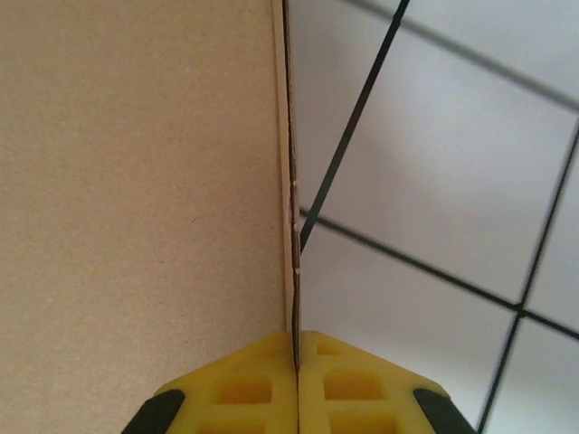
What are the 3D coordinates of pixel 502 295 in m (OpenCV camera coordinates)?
(0.093, 0.033, 0.155)

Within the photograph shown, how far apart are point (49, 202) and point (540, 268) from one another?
207 mm

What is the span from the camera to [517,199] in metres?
0.16

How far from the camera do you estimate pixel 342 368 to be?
0.07 meters

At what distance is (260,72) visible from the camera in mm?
146

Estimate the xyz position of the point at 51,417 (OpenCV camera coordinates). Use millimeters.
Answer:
(-86, 71, 128)

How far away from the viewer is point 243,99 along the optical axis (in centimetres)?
14.4

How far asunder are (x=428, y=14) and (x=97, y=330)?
197mm

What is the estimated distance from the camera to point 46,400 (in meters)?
0.13

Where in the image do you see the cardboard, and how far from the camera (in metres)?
(135, 180), 0.138 metres

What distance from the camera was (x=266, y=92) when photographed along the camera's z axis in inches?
5.74

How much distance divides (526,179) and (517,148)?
1.5 centimetres

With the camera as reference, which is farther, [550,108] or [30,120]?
[550,108]

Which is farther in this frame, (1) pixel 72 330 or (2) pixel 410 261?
(2) pixel 410 261

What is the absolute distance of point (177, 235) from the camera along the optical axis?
13.7cm

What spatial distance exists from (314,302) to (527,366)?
9.7 cm

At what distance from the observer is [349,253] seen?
0.494 ft
